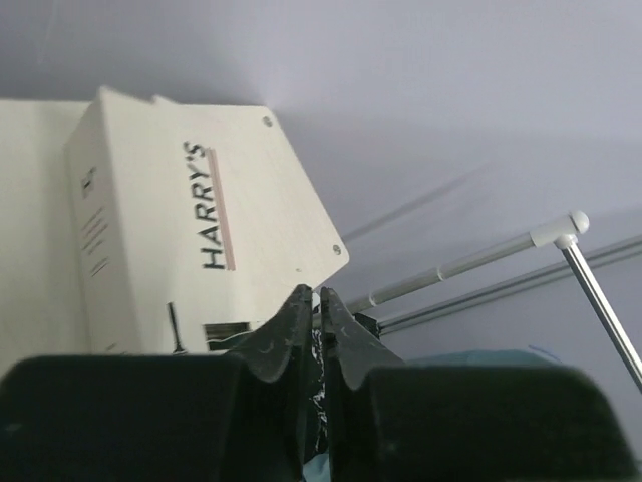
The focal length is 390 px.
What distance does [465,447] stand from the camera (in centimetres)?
3.2

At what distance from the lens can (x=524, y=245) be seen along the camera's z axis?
0.50m

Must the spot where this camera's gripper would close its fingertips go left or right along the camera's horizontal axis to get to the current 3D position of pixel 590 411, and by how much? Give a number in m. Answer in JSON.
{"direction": "right", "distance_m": 0.024}

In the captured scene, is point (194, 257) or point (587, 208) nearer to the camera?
point (194, 257)

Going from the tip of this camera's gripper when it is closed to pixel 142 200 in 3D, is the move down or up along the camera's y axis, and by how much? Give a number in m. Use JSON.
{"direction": "up", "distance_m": 0.045}

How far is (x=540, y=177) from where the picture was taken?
60.5 centimetres

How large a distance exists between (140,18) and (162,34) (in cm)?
2.1

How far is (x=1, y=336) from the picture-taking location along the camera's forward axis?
0.18 metres

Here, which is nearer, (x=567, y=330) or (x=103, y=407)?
(x=103, y=407)

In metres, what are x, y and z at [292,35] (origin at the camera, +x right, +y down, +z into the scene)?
(-0.029, -0.202, 0.375)

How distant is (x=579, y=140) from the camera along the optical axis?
54.3 centimetres

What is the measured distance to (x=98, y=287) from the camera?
21.1cm

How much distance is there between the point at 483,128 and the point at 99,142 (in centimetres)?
44.9

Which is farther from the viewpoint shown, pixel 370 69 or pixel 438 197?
pixel 438 197

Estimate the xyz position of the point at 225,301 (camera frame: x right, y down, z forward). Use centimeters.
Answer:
(-6.0, 3.5, 24.3)

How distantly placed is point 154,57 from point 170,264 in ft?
0.86

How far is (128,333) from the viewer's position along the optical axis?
19.8 cm

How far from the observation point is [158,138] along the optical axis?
256 mm

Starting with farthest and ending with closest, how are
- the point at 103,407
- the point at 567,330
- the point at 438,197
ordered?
1. the point at 567,330
2. the point at 438,197
3. the point at 103,407

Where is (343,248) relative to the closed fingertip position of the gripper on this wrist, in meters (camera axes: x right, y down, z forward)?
(0.026, -0.015, 0.298)

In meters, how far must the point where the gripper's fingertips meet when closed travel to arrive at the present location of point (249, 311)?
0.12

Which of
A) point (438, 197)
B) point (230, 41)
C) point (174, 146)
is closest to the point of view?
point (174, 146)

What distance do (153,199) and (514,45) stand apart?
1.295ft

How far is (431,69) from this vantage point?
1.386 ft

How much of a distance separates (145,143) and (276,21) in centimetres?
19.6

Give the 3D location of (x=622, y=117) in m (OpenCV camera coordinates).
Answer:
(0.398, -0.168, 0.514)

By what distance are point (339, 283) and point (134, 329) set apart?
706 millimetres
